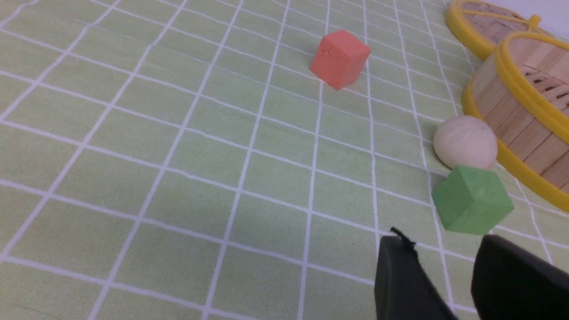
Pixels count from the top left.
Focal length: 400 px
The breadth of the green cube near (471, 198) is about 0.052 metres.
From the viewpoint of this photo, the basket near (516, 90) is 0.353 metres away.
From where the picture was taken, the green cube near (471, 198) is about 0.269 metres away.
